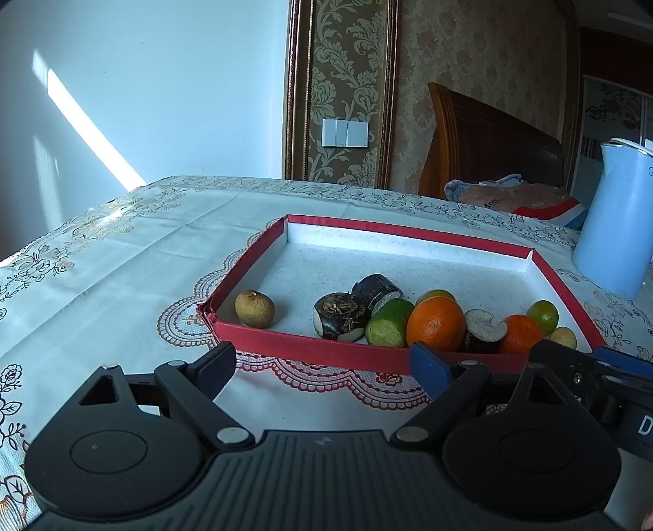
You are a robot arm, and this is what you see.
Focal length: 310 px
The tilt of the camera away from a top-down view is 61°.
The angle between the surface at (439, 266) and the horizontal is 3°.
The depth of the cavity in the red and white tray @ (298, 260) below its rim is 1.2 inches.
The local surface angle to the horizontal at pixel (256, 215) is 0°.
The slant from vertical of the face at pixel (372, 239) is 12°.
